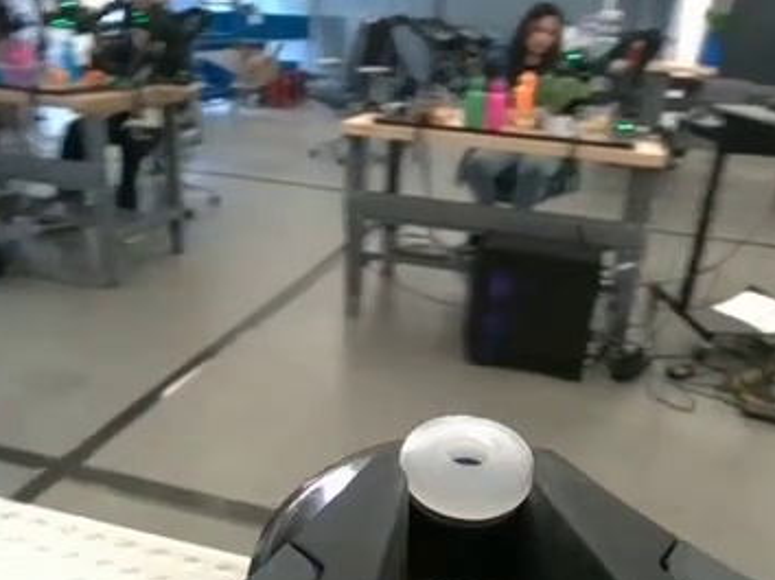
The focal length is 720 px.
Give your best guess for how wide the pull-tab lid @ (467, 458) is. Use centimetres. No need to be exact. Digits only.
2
